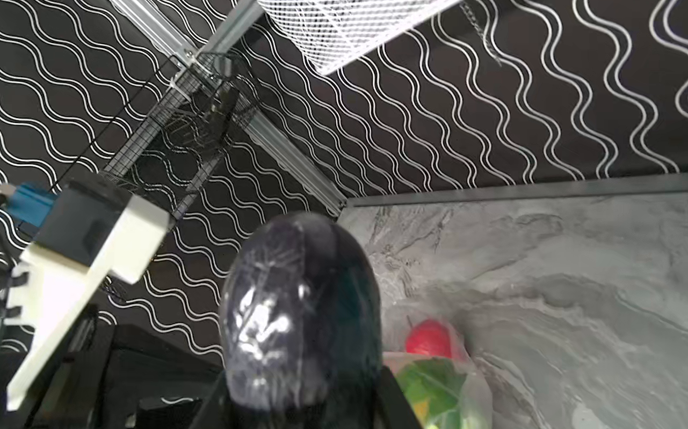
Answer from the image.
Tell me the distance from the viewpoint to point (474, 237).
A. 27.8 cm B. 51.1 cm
B. 51.1 cm
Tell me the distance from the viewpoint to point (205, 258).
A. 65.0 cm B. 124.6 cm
A. 65.0 cm
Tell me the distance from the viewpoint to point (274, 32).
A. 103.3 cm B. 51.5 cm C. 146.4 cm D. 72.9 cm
B. 51.5 cm
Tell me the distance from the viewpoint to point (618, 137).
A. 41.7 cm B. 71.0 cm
A. 41.7 cm
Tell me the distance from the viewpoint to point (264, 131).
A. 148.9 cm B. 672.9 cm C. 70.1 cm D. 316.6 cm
C. 70.1 cm
